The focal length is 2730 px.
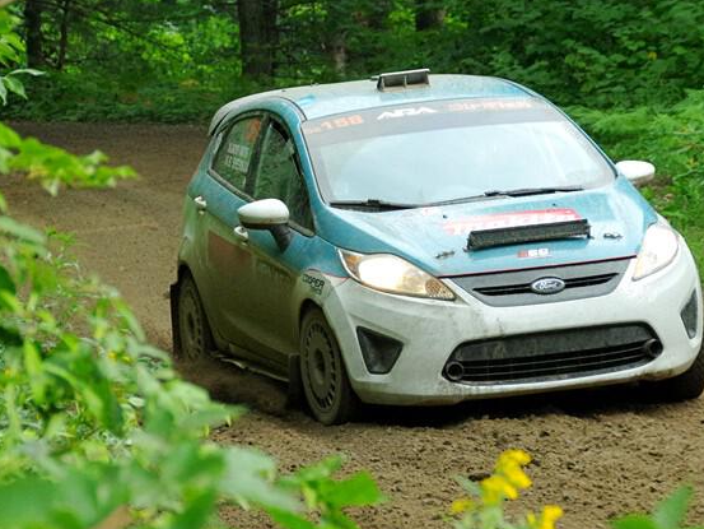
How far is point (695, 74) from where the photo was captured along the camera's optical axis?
3441cm

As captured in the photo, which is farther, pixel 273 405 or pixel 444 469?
pixel 273 405

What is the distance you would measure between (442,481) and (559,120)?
16.6 ft

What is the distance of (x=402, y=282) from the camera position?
45.5ft

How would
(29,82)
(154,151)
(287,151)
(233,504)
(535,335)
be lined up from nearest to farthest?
(233,504), (535,335), (287,151), (154,151), (29,82)

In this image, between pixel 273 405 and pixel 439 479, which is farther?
pixel 273 405

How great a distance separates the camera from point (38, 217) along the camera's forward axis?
31.0 meters

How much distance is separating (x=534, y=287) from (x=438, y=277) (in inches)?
19.1

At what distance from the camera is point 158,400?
545 centimetres

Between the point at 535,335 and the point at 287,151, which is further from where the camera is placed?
the point at 287,151

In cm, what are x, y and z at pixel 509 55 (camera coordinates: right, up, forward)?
(223, 295, 3850)

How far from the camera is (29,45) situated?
59.5 meters

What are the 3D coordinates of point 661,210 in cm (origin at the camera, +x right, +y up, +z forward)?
(288, 50, 2533)

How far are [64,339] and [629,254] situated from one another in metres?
8.52

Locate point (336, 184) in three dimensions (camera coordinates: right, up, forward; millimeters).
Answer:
(-86, 454, 15430)

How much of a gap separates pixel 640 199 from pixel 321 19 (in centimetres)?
3596

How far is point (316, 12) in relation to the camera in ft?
178

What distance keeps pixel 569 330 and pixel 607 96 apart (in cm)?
2140

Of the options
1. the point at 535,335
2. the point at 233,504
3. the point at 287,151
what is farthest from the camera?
the point at 287,151

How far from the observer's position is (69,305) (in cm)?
1107

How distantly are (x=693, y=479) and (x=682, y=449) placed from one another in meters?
1.02

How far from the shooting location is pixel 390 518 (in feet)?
36.1

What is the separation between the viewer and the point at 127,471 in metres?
4.05
